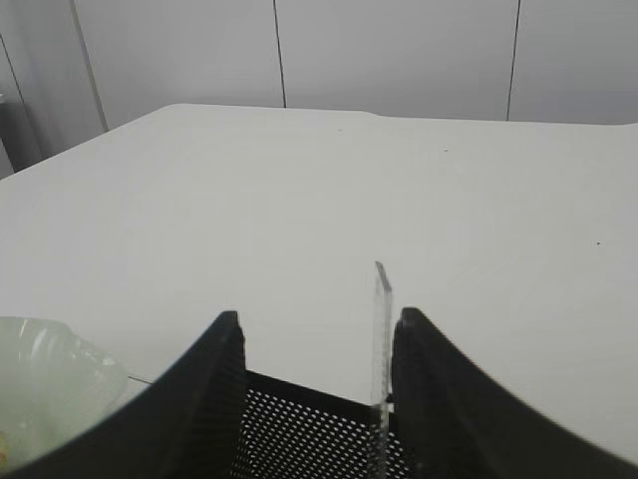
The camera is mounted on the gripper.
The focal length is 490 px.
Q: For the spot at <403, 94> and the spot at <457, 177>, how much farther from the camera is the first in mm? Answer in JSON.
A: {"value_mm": 277}
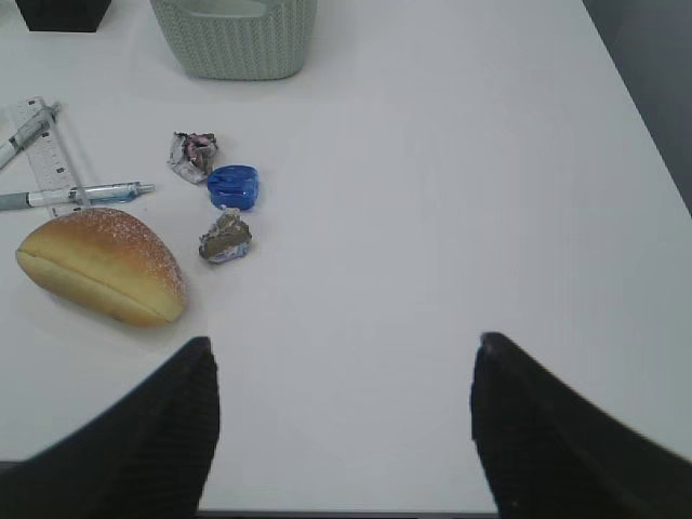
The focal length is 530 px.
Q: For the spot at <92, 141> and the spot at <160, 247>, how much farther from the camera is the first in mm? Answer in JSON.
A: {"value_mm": 126}
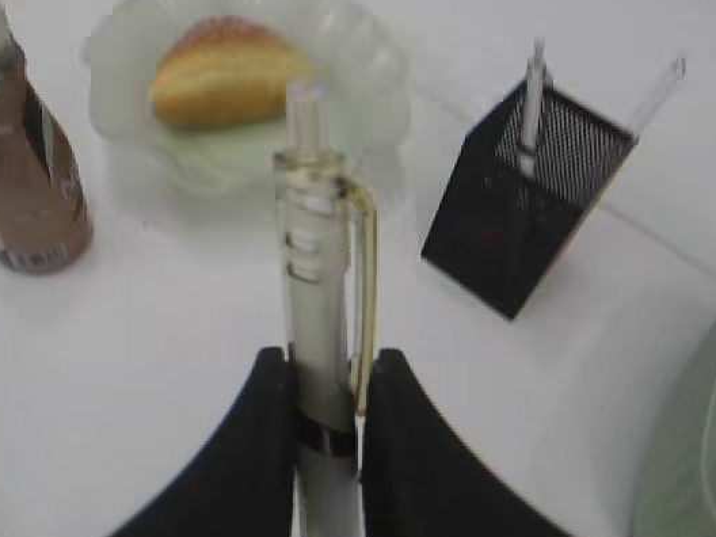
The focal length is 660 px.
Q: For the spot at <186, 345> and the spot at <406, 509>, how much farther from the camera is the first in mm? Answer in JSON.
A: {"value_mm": 310}
